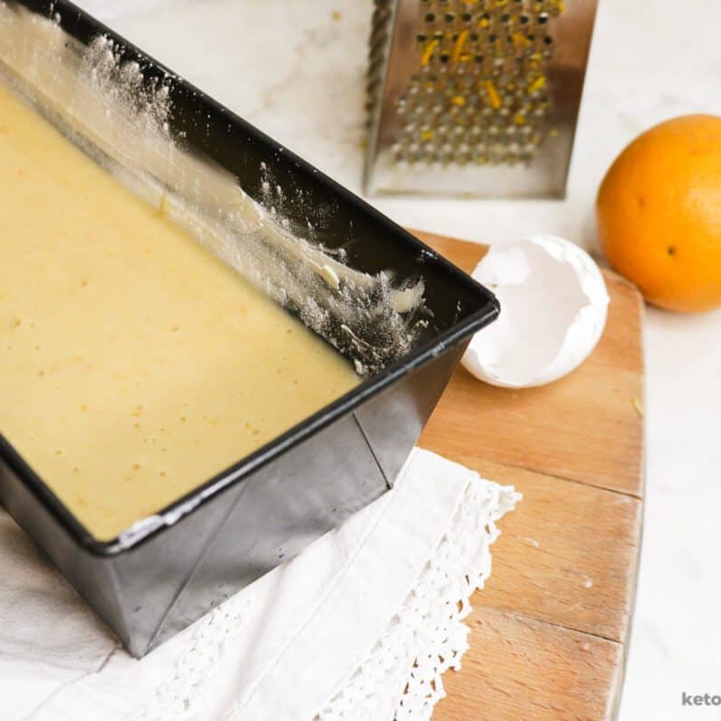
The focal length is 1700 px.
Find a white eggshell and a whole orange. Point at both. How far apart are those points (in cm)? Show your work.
White eggshell: pixel (537, 313), depth ≈ 57.9 cm
Whole orange: pixel (695, 212), depth ≈ 59.7 cm
Gap across the image ≈ 6.9 cm
Depth gap = 59.7 - 57.9 = 1.8 cm
Distance = sqrt(gap across the image^2 + depth gap^2) = sqrt(6.9^2 + 1.8^2) = 7.1 cm
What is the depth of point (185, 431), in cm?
52.5
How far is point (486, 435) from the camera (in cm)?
57.4
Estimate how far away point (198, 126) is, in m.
0.563
